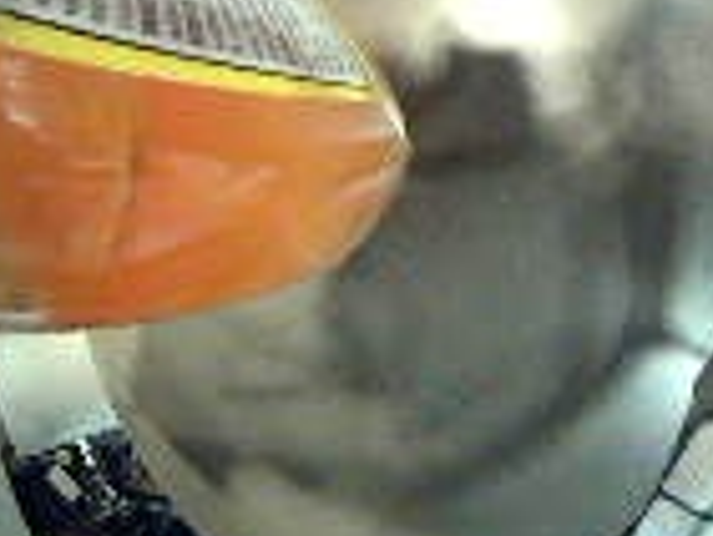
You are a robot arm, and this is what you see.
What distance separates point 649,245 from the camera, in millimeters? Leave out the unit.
86
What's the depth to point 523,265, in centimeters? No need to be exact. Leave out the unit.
10
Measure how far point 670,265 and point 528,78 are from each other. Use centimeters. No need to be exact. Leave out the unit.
6
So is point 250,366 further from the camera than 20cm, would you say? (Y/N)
N
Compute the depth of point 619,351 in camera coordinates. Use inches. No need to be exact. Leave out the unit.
4
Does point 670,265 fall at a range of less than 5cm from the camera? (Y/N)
N
